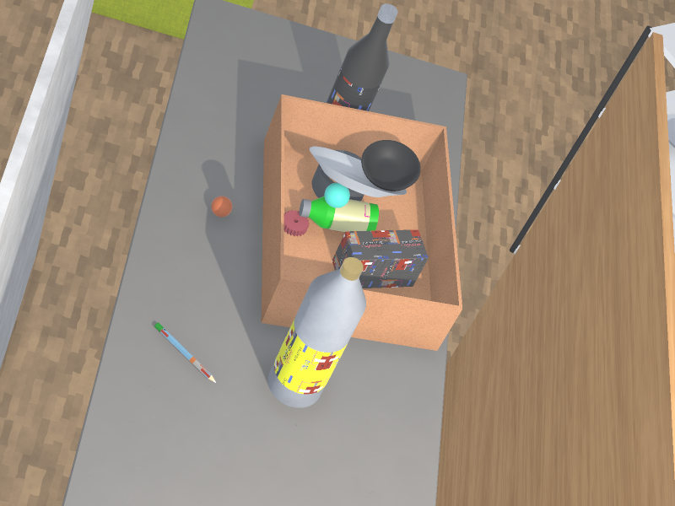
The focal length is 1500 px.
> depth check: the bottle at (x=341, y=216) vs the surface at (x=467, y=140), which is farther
The surface at (x=467, y=140)
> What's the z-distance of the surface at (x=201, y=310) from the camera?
2.38 meters
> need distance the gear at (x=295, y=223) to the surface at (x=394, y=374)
0.32 meters
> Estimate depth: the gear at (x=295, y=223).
2.53 meters
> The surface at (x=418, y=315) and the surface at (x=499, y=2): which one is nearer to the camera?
The surface at (x=418, y=315)
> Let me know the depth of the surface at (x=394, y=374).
2.42 meters
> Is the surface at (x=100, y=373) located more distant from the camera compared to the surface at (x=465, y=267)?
Nope
